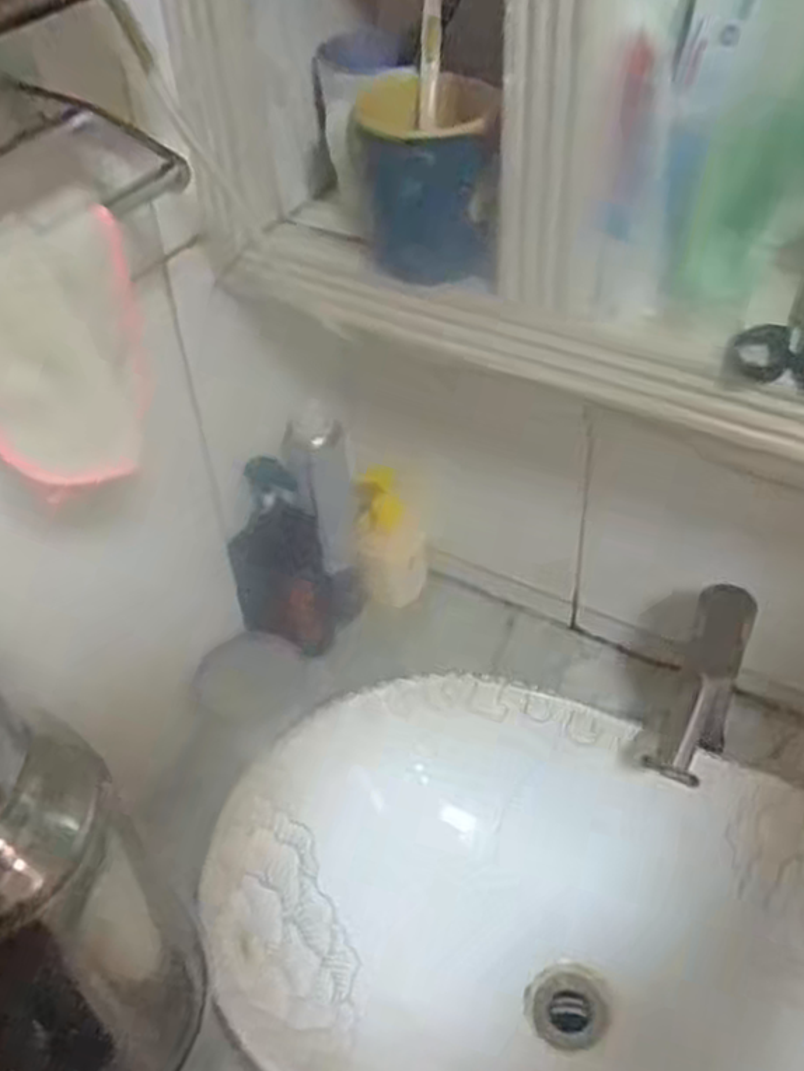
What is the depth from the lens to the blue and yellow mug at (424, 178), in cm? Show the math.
Opposite edges: (413, 70), (413, 284)
Physical size parallel to the image plane ≈ 13.4 cm
Size in the image = 284 − 70 = 214 px
Focal length ≈ 1020 px
Depth = focal length × physical size ÷ size in the image = 1020 × 13.4 ÷ 214 = 63.9 cm
